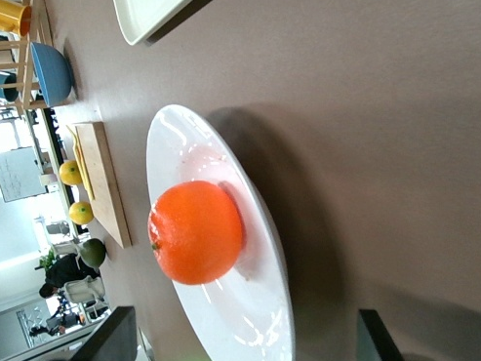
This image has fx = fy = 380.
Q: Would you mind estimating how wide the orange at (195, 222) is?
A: 6.6 cm
